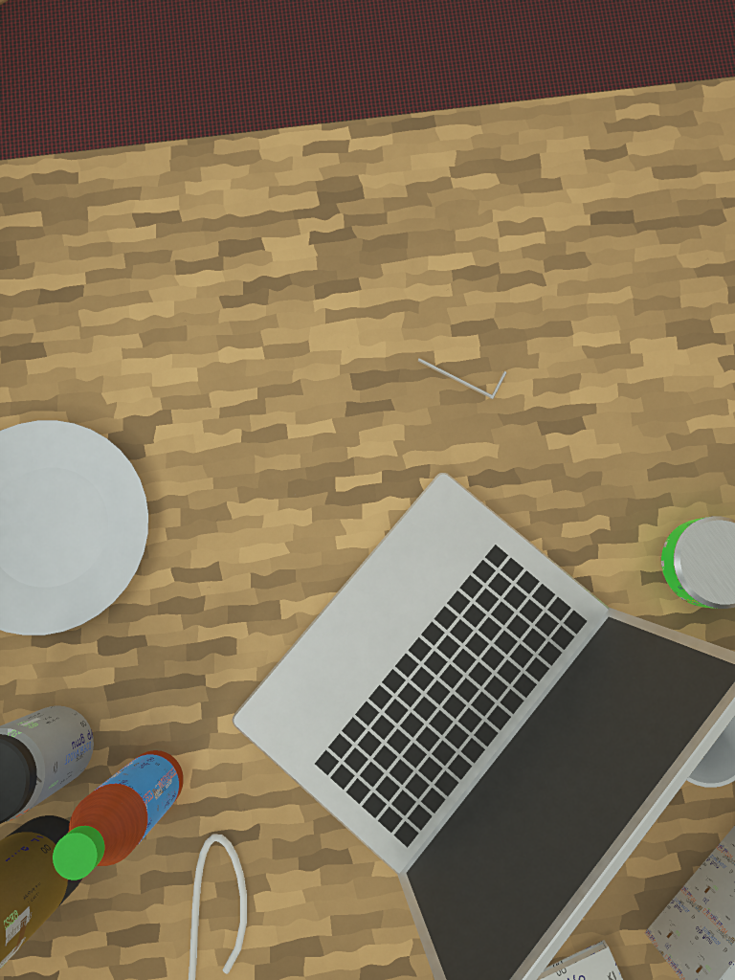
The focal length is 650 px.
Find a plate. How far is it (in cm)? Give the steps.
Location: (65, 525)
Edges: (74, 424), (74, 626)
Apparent span = 626 − 424 = 202 px
True span ≈ 19.3 cm
Depth = focal length × true span / apparent span = 650 × 19.3 / 202 = 62.1 cm
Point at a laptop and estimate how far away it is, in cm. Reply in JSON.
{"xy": [488, 730], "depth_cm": 59.9}
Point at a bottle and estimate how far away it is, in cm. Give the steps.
Location: (119, 814)
Edges: (92, 792), (141, 840)
Apparent span = √((141 − 92)² + (840 − 792)²) = 69 px
True span ≈ 5.1 cm
Depth = focal length × true span / apparent span = 650 × 5.1 / 69 = 48.0 cm
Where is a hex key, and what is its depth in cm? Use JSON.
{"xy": [465, 383], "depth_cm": 65.3}
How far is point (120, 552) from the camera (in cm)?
62.2
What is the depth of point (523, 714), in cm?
60.2
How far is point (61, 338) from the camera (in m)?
0.663
